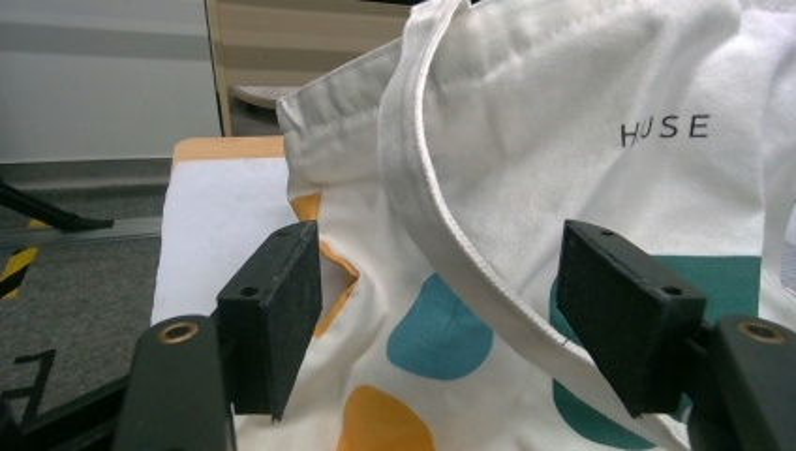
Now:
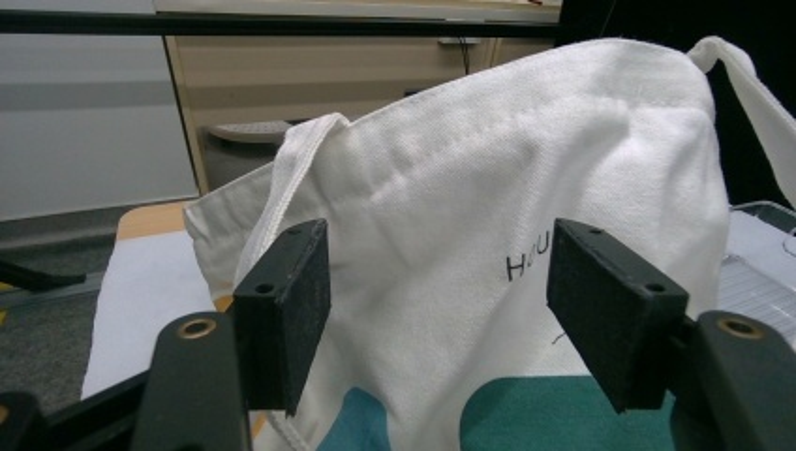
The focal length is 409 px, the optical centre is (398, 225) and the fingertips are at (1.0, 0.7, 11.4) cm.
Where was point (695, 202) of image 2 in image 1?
[791, 106]
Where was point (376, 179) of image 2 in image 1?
[492, 59]
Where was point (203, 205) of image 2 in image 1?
[302, 95]
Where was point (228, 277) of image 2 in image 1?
[314, 172]
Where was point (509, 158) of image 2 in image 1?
[630, 36]
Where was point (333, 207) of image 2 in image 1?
[442, 90]
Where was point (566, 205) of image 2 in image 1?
[673, 91]
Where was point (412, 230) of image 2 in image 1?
[521, 109]
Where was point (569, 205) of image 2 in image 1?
[677, 92]
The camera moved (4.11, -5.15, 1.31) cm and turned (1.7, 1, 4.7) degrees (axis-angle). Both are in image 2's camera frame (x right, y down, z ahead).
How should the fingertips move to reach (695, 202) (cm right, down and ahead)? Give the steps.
Same point in image 1: (791, 106)
Lens distortion: small
Without the rotation = (791, 106) rotated by (-1.7, -1, -4.7) degrees = (764, 90)
Parallax in y = 90 - 202 = -112 px
Pixels from centre = 90 - 225 = -135 px
Depth = (focal length * move down - pixels from centre * move ahead) / parallax = (409 * (-5.15) - (-135) * 1.31) / (-112) = (-2106.35 - (-176.85)) / (-112) = -1929.5 / (-112) = 17.2 cm
Right of the camera = (x - centre x) * depth / focal length = (695 - 398) * 17.2 / 409 = 12.5 cm
Down from the camera = (y - centre y) * depth / focal length = (202 - 225) * 17.2 / 409 = -1.0 cm
Offset = (right, down, depth) - fingertips = (12.5, -1.0, 17.2) - (1.0, 0.7, 11.4) = (11.5, -1.7, 5.8) cm
Would closing now pinch that exact spot? no
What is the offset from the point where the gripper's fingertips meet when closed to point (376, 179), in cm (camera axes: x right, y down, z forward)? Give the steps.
Same point in image 1: (492, 59)
Lens distortion: small
Without the rotation = (492, 59) rotated by (-1.7, -1, -4.7) degrees = (470, 67)
Parallax in y = 67 - 179 = -112 px
Pixels from centre = 67 - 225 = -158 px
Depth = (focal length * move down - pixels from centre * move ahead) / parallax = (409 * (-5.15) - (-158) * 1.31) / (-112) = (-2106.35 - (-206.98)) / (-112) = -1899.37 / (-112) = 17.0 cm
Right of the camera = (x - centre x) * depth / focal length = (376 - 398) * 17.0 / 409 = -0.9 cm
Down from the camera = (y - centre y) * depth / focal length = (179 - 225) * 17.0 / 409 = -1.9 cm
Offset = (right, down, depth) - fingertips = (-0.9, -1.9, 17.0) - (1.0, 0.7, 11.4) = (-1.9, -2.6, 5.6) cm
Would closing now pinch that exact spot? no
